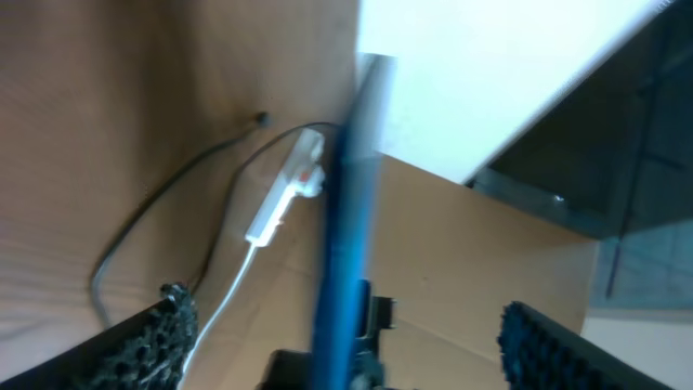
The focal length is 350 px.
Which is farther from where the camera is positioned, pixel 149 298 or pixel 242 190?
pixel 242 190

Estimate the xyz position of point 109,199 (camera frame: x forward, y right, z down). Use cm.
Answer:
(23.5, -16.1, 0.3)

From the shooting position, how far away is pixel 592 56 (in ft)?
1.583

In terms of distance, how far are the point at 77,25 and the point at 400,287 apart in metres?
0.891

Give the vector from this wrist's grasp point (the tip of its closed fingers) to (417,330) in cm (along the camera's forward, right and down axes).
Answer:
(82.2, 17.9, 32.0)

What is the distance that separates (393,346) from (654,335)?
1.813 meters

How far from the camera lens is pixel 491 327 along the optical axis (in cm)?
91.7

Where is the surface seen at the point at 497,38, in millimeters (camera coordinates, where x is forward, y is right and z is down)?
(518, 220, -233)

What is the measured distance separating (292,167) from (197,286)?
0.224 meters

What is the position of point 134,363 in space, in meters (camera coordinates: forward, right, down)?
(0.074, -0.046, 0.036)

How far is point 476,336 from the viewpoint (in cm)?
91.2

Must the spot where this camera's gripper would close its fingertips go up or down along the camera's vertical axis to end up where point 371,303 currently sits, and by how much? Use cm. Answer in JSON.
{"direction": "down", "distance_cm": 4.2}

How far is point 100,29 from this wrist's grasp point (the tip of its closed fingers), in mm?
188

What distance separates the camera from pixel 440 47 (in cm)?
57.7

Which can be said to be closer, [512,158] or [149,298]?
[149,298]

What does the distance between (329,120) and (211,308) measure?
17.16 inches

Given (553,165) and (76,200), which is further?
(553,165)

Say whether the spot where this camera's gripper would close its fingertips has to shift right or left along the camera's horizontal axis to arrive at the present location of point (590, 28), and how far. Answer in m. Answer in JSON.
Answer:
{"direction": "right", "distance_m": 0.311}

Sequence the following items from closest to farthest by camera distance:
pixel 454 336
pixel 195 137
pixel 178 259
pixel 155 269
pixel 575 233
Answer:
pixel 195 137
pixel 155 269
pixel 178 259
pixel 454 336
pixel 575 233

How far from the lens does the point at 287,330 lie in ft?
3.005

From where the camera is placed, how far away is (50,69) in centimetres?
16.1

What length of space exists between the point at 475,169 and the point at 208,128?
2.475 ft

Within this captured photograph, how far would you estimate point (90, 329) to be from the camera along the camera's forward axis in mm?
278

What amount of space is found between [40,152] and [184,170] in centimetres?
13.2

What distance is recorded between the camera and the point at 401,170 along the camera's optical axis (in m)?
1.042

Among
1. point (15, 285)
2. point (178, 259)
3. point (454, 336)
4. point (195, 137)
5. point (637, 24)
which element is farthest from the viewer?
point (454, 336)

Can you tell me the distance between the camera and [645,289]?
2058 millimetres
